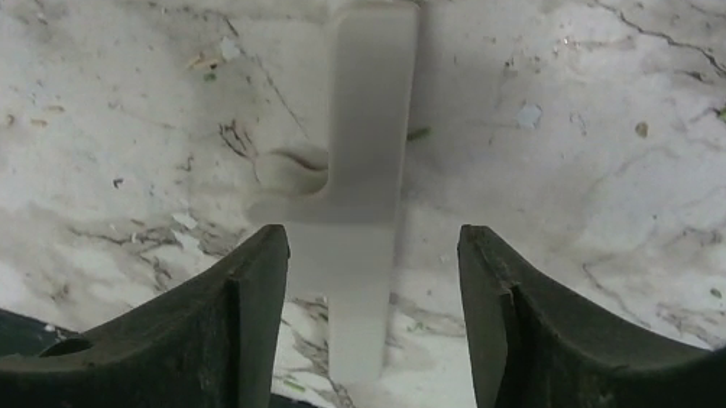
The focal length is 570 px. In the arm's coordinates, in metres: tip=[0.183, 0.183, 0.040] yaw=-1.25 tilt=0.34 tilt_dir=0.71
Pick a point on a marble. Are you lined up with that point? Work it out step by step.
Marble: pixel (635, 94)
Where the gripper would land: (382, 194)
Offset right in the image ~ 0.066 m
Offset up in the image ~ 0.033 m
Image right, in the arm's axes = (cos(yaw), sin(yaw)) = (cos(-1.25), sin(-1.25)) = (0.315, -0.949)
Image up, in the arm's axes = (-sin(yaw), cos(yaw)) = (0.949, 0.315)
Move = offset right * image right + offset up * image up = 0.066 * (0.315, -0.949) + 0.033 * (0.949, 0.315) = (0.052, -0.052) m
New position = tip + move = (0.183, 0.183) + (0.052, -0.052) = (0.235, 0.131) m
Distance to move = sqrt(0.052**2 + (-0.052)**2) = 0.074 m
Lined up (within 0.02 m)? 0.074 >= 0.02, so no
